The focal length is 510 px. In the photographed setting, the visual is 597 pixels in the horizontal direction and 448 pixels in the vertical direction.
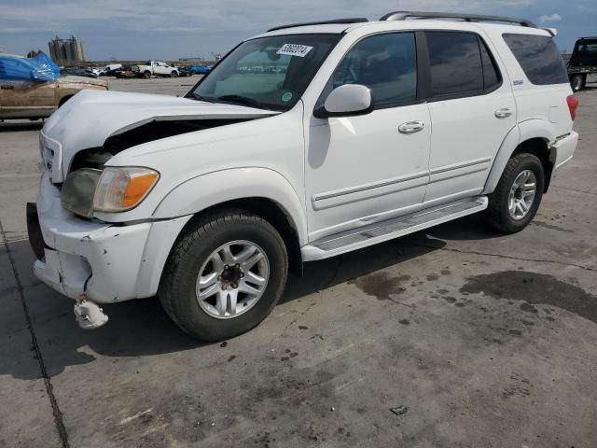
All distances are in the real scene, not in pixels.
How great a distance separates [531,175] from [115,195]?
3920 mm

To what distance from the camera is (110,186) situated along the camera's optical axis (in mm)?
2580

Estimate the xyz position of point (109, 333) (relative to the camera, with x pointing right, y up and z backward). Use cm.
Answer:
(-121, -70, -324)

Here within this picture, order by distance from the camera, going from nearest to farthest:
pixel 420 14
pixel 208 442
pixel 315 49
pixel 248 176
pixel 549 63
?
pixel 208 442 → pixel 248 176 → pixel 315 49 → pixel 420 14 → pixel 549 63

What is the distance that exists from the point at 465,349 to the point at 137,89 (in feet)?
91.5

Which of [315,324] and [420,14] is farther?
[420,14]

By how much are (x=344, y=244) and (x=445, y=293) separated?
0.91 metres

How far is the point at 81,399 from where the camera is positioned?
2.62m

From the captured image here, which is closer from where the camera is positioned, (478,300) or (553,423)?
(553,423)

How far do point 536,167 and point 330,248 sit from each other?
264cm

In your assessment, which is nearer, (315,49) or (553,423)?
(553,423)

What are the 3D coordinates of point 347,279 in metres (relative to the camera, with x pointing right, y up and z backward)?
(0.39, -0.44, -4.01)

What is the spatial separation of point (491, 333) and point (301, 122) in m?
1.77

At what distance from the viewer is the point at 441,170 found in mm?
3990

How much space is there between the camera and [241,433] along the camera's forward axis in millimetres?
2373

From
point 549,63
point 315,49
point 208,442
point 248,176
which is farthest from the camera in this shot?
point 549,63

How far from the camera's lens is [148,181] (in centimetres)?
260

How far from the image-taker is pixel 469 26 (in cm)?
428

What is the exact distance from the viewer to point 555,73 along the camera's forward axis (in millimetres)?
4918

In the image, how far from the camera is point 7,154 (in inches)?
360

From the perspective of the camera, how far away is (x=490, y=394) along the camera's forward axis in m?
2.63

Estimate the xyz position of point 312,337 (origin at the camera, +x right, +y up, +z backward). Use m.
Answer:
(0.08, -0.71, -3.17)

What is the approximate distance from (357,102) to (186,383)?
187 cm
